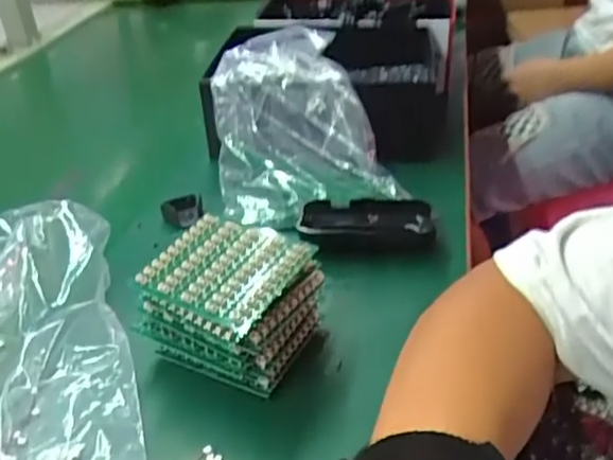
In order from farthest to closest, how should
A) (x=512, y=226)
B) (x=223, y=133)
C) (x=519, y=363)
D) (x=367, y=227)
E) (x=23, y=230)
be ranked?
(x=512, y=226) > (x=223, y=133) > (x=367, y=227) > (x=23, y=230) > (x=519, y=363)

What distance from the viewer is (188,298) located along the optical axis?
15.14 inches

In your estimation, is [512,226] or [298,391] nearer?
[298,391]

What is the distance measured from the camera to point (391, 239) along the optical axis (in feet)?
1.742

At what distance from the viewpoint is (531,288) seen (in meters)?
0.329

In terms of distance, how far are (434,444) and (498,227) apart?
94.8 cm

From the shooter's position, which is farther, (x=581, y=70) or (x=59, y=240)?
(x=581, y=70)

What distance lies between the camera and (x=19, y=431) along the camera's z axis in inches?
15.41

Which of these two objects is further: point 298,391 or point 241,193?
point 241,193

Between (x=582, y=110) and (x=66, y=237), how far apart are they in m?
0.917

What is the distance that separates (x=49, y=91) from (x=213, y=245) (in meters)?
0.739

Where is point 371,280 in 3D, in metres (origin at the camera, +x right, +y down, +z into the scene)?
(0.051, 0.039, 0.506)

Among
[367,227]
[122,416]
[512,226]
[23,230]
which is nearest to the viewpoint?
[122,416]

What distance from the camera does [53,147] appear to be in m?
1.106

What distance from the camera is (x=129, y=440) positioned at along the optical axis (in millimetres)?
379

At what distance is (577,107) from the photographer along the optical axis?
1.100m

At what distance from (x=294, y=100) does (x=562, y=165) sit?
66.5 centimetres

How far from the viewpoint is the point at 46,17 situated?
6.976 feet

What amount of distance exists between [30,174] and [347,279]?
84.7 cm

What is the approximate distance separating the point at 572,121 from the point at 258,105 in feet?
2.255

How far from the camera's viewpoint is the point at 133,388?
1.325ft

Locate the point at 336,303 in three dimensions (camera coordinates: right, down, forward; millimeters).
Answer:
(22, 55, 483)

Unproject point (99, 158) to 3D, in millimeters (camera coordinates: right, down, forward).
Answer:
(-348, -120, 1089)
